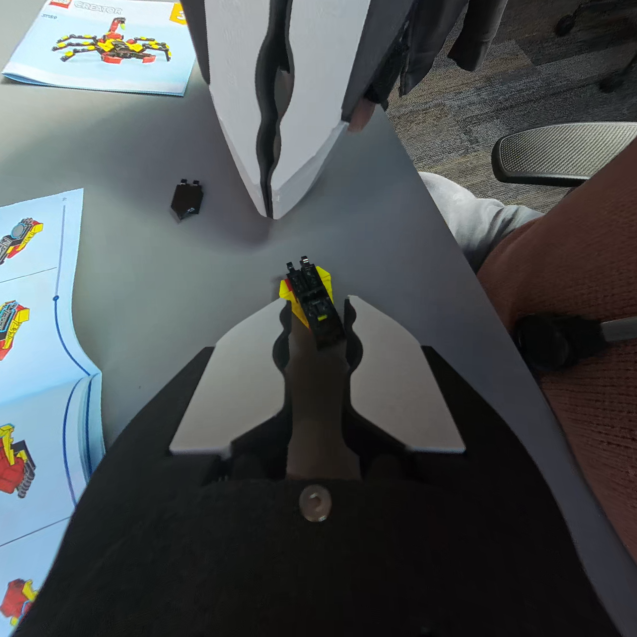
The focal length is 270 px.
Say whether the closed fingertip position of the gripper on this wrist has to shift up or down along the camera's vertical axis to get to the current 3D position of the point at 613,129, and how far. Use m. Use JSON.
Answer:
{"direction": "up", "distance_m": 0.225}

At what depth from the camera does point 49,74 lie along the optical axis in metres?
0.20

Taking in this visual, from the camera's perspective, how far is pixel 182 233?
0.563 ft

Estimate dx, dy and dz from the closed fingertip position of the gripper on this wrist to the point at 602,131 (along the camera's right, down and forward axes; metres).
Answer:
(0.352, -0.222, 0.187)

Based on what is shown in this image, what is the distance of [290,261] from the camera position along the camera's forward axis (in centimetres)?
15.3

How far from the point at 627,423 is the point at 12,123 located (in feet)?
1.32

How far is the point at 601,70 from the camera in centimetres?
121.0

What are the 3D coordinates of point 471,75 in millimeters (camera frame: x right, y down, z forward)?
(691, -1097, 1206)

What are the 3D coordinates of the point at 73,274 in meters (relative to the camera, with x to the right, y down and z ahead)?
(-0.138, -0.025, 0.151)

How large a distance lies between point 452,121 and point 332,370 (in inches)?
56.06

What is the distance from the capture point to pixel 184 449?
6.2cm

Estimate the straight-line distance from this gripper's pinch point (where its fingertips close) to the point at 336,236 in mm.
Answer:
54

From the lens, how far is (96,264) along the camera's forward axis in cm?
16.5

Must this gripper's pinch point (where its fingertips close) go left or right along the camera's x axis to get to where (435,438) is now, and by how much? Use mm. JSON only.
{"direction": "right", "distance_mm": 28}

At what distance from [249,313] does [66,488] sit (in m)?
0.11

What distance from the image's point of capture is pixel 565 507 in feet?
0.43

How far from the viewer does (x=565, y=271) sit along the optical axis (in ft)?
0.49

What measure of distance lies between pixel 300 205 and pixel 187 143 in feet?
0.32

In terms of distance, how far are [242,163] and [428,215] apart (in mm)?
121

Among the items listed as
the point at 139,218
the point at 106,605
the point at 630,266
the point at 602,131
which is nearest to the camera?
the point at 106,605

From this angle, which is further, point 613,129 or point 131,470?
point 613,129

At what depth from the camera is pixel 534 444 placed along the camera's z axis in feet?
0.46

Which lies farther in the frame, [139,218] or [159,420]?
[139,218]

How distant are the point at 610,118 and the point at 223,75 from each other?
180.1cm

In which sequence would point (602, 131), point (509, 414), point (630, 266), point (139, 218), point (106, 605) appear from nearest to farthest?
point (106, 605) → point (630, 266) → point (509, 414) → point (139, 218) → point (602, 131)

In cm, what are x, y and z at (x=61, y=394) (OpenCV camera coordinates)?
(-12.9, 3.8, 13.4)

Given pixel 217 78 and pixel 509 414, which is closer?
pixel 217 78
